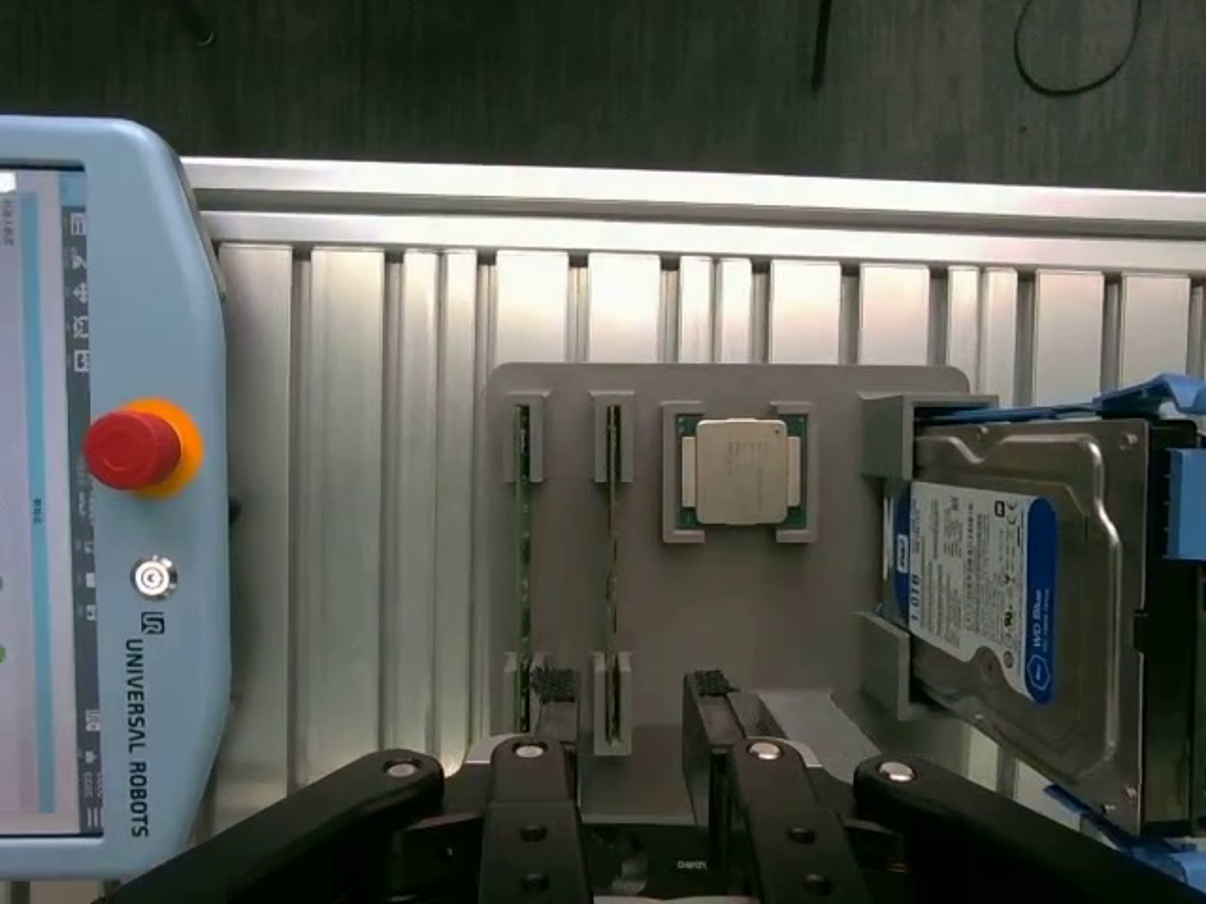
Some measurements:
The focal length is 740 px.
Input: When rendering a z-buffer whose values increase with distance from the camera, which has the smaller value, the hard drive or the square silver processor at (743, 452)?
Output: the hard drive
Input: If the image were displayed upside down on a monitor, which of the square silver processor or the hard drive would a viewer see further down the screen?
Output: the square silver processor
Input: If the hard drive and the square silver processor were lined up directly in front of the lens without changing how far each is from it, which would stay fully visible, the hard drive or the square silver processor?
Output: the hard drive
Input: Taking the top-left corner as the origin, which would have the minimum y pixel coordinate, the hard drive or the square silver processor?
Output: the square silver processor
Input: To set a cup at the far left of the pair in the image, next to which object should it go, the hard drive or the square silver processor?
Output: the square silver processor
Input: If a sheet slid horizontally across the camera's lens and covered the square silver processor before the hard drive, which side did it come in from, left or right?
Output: left
